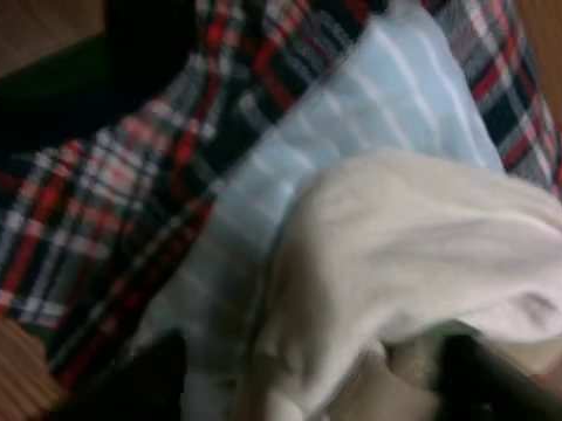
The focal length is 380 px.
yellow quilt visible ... No.
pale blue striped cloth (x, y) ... <333, 130>
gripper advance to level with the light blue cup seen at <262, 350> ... Not in view.
